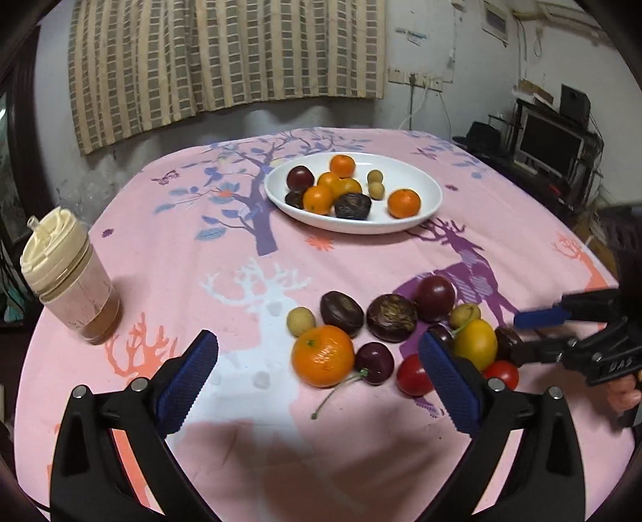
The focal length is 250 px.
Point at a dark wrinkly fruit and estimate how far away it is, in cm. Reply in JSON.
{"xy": [342, 312], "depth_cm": 17.8}
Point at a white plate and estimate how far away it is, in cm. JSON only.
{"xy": [400, 174], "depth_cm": 38.9}
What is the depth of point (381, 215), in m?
0.309
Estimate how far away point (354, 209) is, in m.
0.279
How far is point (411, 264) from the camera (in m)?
0.246
